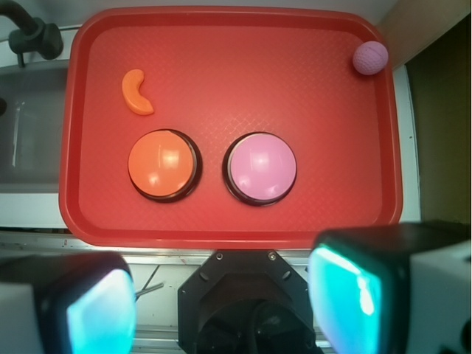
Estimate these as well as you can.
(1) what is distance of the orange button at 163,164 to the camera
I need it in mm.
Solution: approx. 266 millimeters
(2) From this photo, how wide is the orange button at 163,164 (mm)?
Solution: approx. 80 millimeters
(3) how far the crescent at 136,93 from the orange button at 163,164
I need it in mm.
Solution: approx. 100 millimeters
